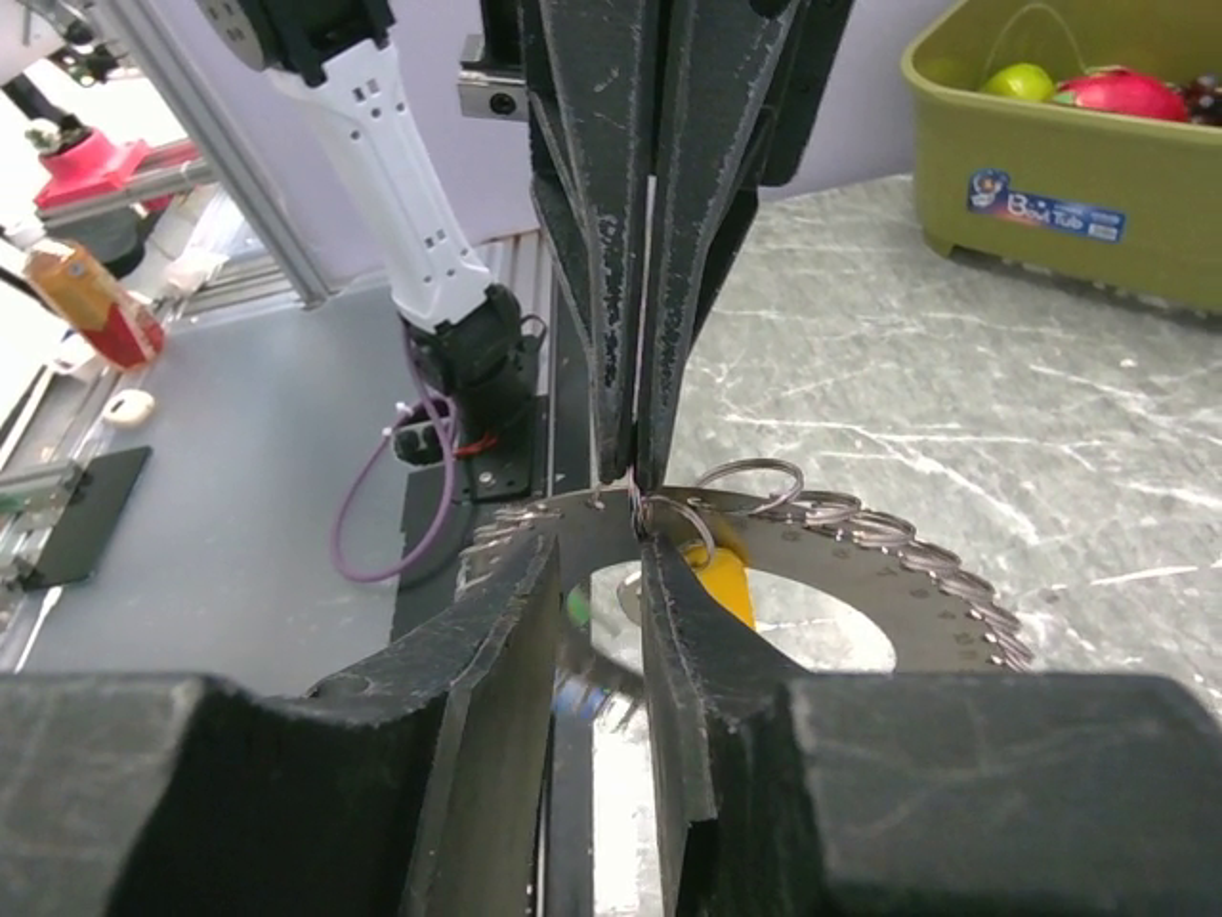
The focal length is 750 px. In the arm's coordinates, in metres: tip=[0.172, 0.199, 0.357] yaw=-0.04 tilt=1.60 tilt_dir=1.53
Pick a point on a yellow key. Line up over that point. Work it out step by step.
Yellow key: at (722, 577)
Where the gripper would land: (758, 905)
Gap right in the image ≈ 0.022 m, ignoring height (the point only appears left of the landing spot because of the viewpoint)
Gap up in the image ≈ 0.007 m
Image right, in the arm's axes = (cos(yaw), sin(yaw)) = (cos(-0.04), sin(-0.04)) = (0.999, -0.040)
Image up, in the arm's axes = (-sin(yaw), cos(yaw)) = (0.040, 0.999)
Move = gap right · image right + gap up · image up = 0.022 · (0.999, -0.040) + 0.007 · (0.040, 0.999) = (0.022, 0.006) m
Goal = tip + move = (0.172, 0.199) + (0.022, 0.006) = (0.194, 0.205) m
Length of the move = √(0.022² + 0.006²) = 0.023 m
Lined up already (within 0.02 m)? 0.023 ≥ 0.02, so no
